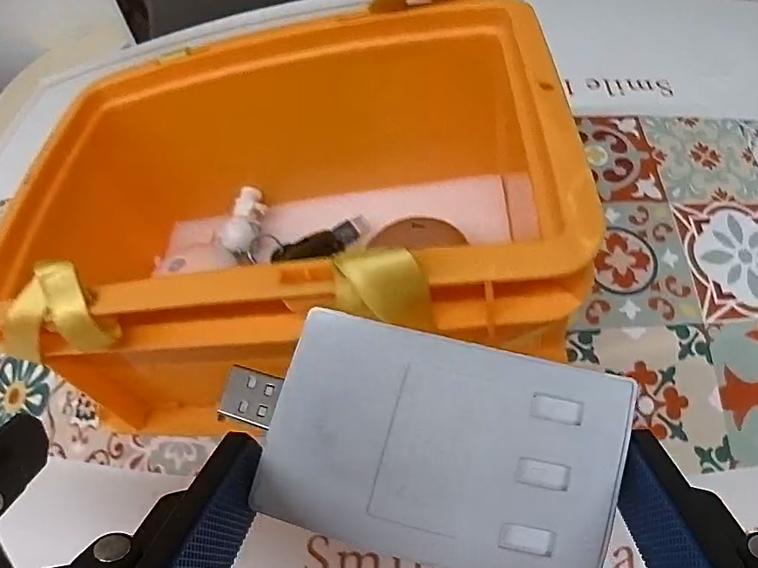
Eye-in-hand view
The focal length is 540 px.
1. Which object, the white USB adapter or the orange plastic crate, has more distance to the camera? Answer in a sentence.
The farther one is the orange plastic crate.
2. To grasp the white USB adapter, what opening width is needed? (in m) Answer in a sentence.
I'd put it at 0.046 metres.
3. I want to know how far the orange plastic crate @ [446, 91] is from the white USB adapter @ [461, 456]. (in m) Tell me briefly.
Close to 0.252 metres.
